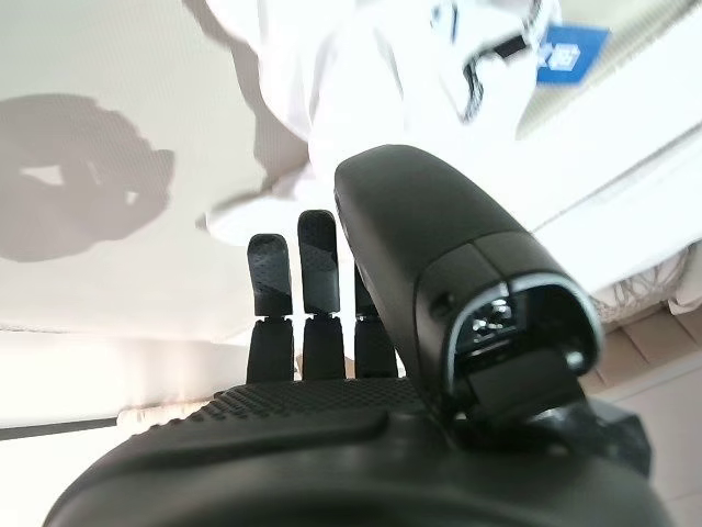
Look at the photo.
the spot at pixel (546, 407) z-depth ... 5.0 centimeters
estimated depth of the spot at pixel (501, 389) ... 5.2 centimeters
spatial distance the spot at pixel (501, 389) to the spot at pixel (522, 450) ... 0.9 centimeters
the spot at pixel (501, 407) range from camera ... 5.0 centimeters
